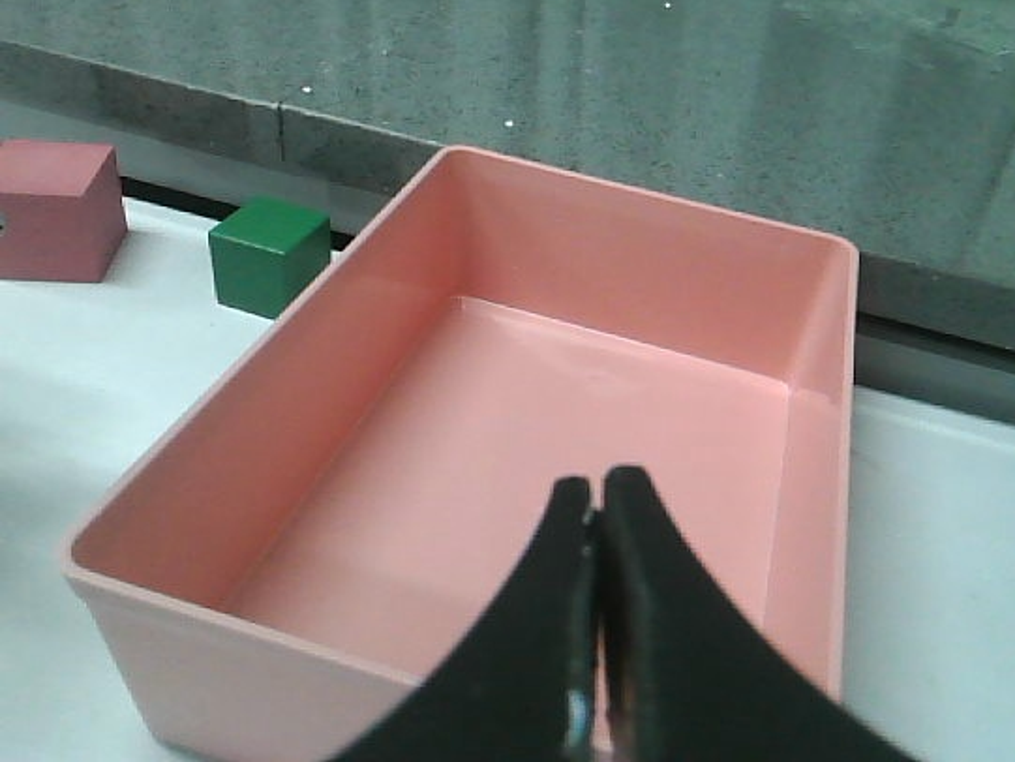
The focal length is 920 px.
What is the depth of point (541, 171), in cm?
51.9
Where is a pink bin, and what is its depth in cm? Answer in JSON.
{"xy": [224, 648], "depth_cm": 27.7}
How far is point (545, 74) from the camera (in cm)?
66.2
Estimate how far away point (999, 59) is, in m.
0.845
